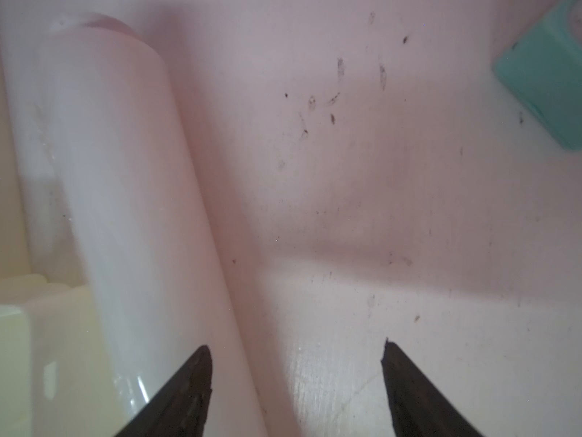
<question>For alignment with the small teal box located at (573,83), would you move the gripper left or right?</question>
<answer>right</answer>
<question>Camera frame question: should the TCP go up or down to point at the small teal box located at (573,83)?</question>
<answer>up</answer>
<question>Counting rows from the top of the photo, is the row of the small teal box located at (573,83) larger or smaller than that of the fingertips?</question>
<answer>smaller</answer>
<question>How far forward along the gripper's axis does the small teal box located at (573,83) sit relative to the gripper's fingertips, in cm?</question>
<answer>6 cm</answer>
